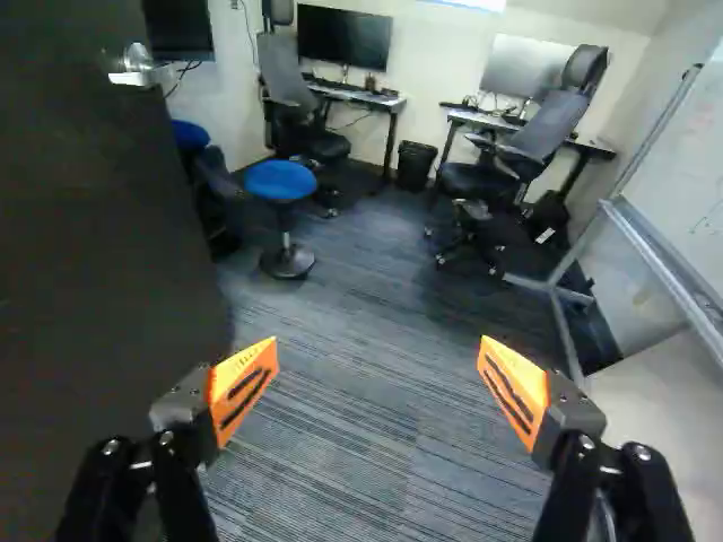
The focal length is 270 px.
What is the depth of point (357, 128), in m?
2.730
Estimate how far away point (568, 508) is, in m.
0.080
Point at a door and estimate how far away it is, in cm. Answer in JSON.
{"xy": [101, 250], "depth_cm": 48.4}
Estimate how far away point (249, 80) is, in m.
2.126
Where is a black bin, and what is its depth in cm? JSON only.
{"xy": [417, 166], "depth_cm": 254.7}
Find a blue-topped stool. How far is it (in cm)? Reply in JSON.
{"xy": [279, 180], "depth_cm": 123.9}
